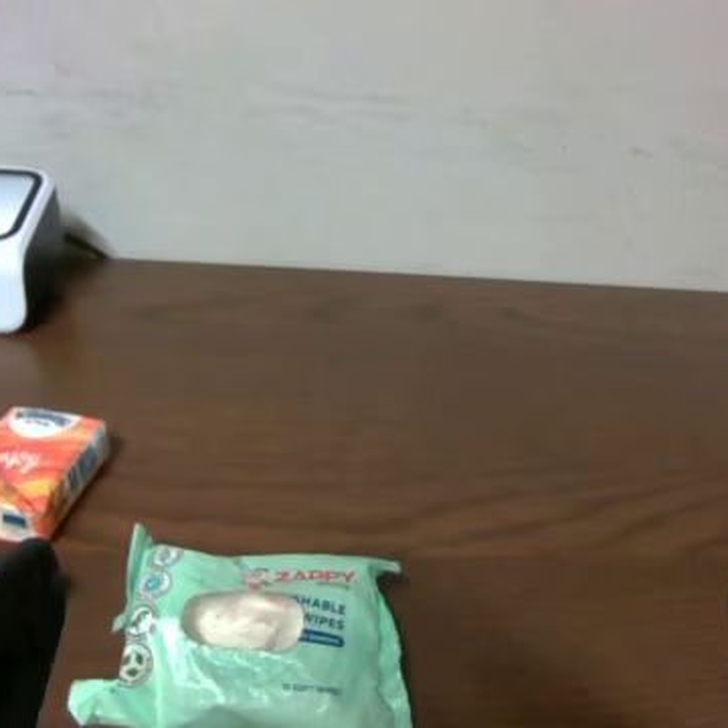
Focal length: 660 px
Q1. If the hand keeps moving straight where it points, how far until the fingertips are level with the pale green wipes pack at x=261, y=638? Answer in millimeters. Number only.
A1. 100

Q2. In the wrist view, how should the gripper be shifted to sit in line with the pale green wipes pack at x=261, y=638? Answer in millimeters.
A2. left 46 / down 116

